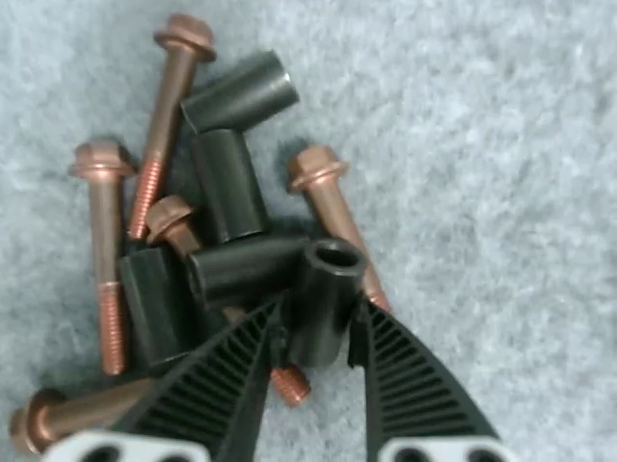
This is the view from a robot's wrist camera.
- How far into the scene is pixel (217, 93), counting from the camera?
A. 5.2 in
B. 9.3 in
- A
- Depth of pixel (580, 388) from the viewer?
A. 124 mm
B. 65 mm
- A
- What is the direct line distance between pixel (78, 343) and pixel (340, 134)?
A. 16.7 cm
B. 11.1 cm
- B
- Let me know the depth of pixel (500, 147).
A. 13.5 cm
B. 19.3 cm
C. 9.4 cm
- A
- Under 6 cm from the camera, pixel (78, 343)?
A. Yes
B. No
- B
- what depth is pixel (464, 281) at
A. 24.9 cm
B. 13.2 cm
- B
